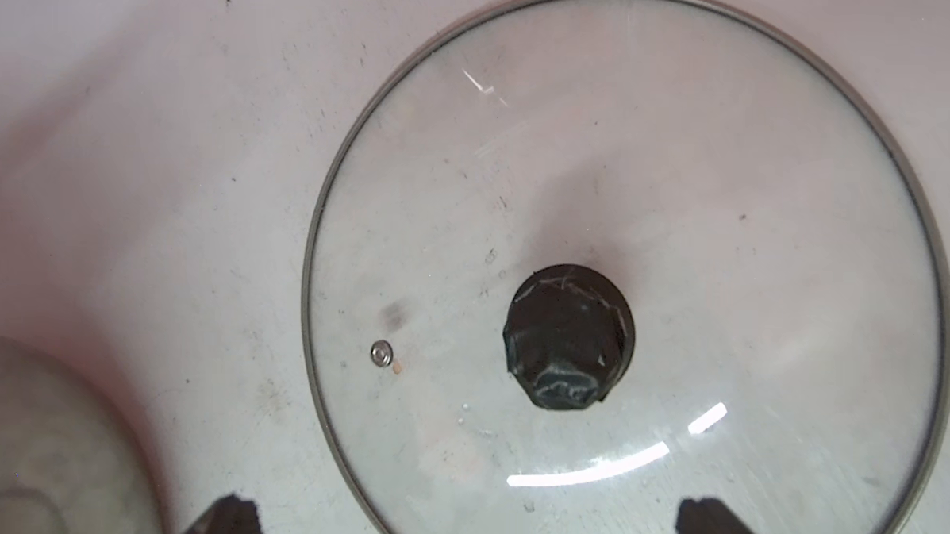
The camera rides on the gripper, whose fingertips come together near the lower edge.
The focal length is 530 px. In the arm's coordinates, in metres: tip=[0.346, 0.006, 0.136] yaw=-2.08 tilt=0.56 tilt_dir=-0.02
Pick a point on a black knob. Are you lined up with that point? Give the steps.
Black knob: pixel (570, 332)
Where the gripper would land: (555, 408)
Gap right in the picture ≈ 0.005 m
Gap up in the picture ≈ 0.022 m
Picture right, in the arm's axes = (cos(yaw), sin(yaw)) = (cos(-2.08), sin(-2.08)) = (-0.487, -0.873)
Picture up, in the arm's axes = (-sin(yaw), cos(yaw)) = (0.873, -0.487)
Move = gap right × picture right + gap up × picture up = 0.005 × (-0.487, -0.873) + 0.022 × (0.873, -0.487) = (0.017, -0.015) m
Goal = tip + move = (0.346, 0.006) + (0.017, -0.015) = (0.363, -0.009) m
Length of the move = √(0.017² + (-0.015)²) = 0.023 m
Lined up (within 0.02 m)? 0.023 ≥ 0.02, so no
